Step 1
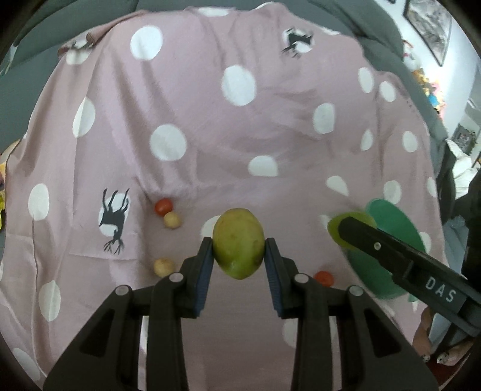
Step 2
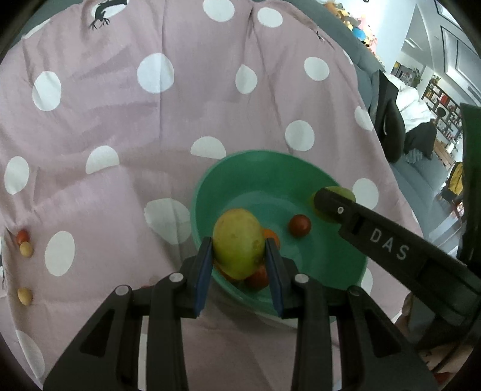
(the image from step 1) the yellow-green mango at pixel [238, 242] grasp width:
3.2 cm.
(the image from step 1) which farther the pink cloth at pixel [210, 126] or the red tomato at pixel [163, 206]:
The pink cloth.
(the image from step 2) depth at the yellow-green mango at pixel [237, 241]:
10.5 cm.
